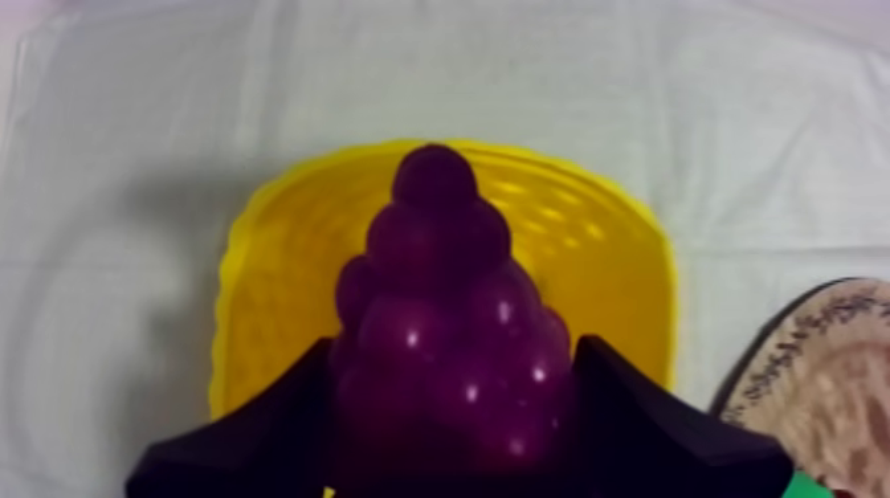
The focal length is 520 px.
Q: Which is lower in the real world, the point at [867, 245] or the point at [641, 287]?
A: The point at [867, 245].
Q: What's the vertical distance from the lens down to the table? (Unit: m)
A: 0.312 m.
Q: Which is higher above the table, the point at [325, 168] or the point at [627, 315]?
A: The point at [325, 168].
